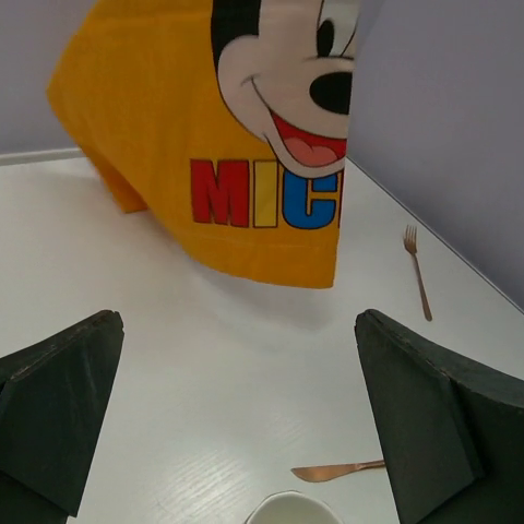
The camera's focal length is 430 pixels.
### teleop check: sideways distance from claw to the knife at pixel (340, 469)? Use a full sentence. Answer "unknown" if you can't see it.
The left/right displacement of the knife at pixel (340, 469) relative to the tool tip is 9.4 cm right.

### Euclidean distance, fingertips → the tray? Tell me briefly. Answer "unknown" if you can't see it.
unknown

